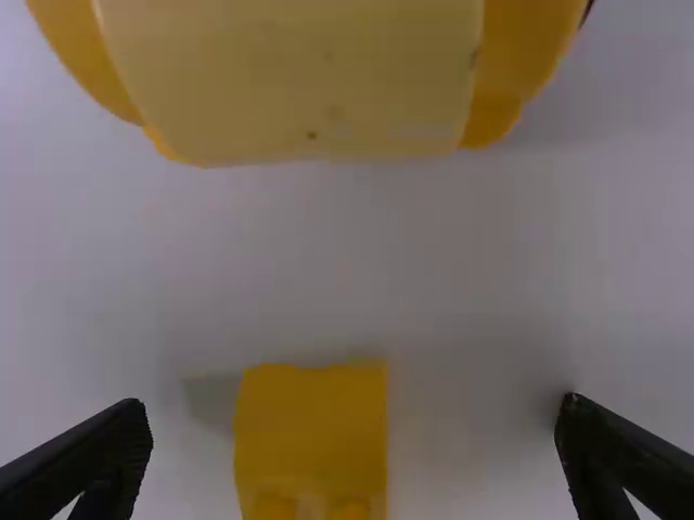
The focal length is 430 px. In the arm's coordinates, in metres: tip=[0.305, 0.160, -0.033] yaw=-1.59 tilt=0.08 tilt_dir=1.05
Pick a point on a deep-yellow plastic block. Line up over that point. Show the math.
Deep-yellow plastic block: at (311, 439)
Spot straight below the gripper: (351, 420)
Error right in the image ≈ -0.007 m
Error up in the image ≈ 0.007 m (as if seen from straight overhead; perspective puts the point's pixel below the landing spot)
Image right, in the arm's axes = (cos(yaw), sin(yaw)) = (cos(-1.59), sin(-1.59)) = (-0.019, -1.000)
Image up, in the arm's axes = (-sin(yaw), cos(yaw)) = (1.000, -0.019)
Move = error right × image right + error up × image up = -0.007 × (-0.019, -1.000) + 0.007 × (1.000, -0.019) = (0.007, 0.007) m
Goal = tip + move = (0.305, 0.160) + (0.007, 0.007) = (0.312, 0.167) m
Distance to move = √(0.007² + 0.007²) = 0.010 m
Lined up before moving (within 0.02 m)? 0.010 < 0.02, so yes
